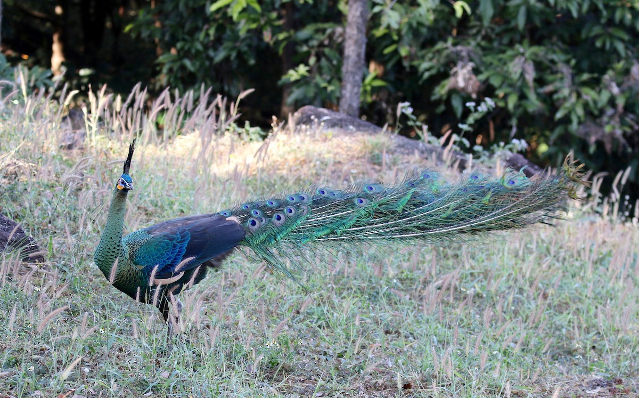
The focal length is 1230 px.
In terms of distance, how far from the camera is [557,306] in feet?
35.4

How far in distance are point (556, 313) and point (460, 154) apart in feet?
17.0

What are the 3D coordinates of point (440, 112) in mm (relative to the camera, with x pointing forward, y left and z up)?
(18797, -1846, 1323)

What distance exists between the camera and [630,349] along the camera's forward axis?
9.45 meters

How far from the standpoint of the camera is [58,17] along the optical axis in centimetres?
2333

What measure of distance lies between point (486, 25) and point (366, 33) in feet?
7.86

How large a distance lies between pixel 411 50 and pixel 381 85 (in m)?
0.80

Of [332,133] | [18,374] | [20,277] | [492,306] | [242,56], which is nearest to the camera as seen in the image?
[18,374]

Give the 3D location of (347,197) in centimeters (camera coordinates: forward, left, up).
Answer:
(841, -19, 1)

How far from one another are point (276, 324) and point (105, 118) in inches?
168

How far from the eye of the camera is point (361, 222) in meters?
8.30

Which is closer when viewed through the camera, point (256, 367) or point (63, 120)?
point (256, 367)

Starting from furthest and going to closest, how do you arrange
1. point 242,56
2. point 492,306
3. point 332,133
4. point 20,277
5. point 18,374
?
point 242,56, point 332,133, point 492,306, point 20,277, point 18,374

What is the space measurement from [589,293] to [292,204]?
3.77 metres

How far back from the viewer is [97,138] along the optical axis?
12.1 meters

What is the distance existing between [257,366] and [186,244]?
879mm

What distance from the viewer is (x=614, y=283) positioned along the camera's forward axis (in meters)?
11.4

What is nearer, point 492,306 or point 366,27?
point 492,306

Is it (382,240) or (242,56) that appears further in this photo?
(242,56)

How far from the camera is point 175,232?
759 cm

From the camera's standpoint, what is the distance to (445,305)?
33.5ft

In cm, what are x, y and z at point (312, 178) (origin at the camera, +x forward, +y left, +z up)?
(1323, 7, 22)

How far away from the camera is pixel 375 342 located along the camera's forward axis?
8875 millimetres
